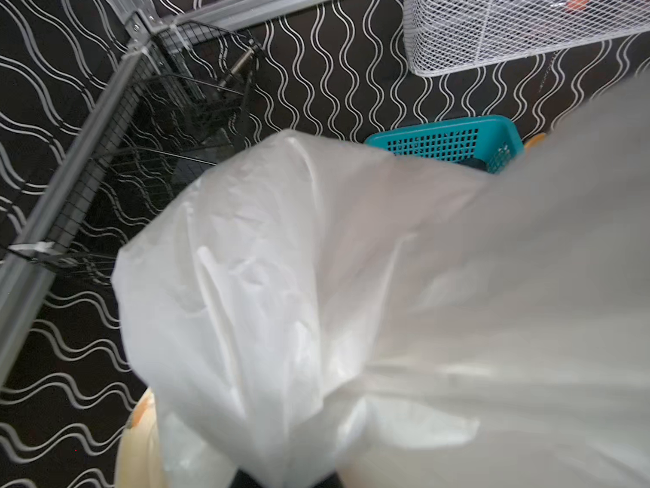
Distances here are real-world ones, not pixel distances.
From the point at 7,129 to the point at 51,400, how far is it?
25.1 centimetres

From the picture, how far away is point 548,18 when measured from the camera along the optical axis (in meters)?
0.324

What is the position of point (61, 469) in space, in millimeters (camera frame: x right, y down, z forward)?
(-266, 213, 270)

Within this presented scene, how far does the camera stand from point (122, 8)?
368 millimetres

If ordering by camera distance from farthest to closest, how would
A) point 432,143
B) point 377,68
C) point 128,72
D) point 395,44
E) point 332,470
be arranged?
point 432,143 > point 377,68 > point 395,44 > point 128,72 > point 332,470

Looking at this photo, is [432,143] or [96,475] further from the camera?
[432,143]

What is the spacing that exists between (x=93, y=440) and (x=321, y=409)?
0.376 m

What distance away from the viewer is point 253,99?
0.544m

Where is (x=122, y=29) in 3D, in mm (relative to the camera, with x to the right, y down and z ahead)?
(-296, -292, 375)

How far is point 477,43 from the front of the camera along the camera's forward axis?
1.102 ft

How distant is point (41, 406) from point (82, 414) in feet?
0.156

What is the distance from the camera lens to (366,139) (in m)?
0.625

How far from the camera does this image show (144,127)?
1.346 feet

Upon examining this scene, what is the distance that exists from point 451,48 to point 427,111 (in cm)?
24.4

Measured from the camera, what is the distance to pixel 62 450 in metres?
0.272

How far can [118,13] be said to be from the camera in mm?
368

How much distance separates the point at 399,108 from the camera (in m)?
0.572

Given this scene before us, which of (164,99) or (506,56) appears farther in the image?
(164,99)

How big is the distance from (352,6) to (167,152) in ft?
1.161

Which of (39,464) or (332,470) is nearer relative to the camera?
(332,470)

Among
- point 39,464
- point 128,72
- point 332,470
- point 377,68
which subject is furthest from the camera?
point 377,68

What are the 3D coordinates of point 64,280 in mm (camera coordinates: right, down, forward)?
(-281, 37, 280)

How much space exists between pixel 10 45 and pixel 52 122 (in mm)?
70
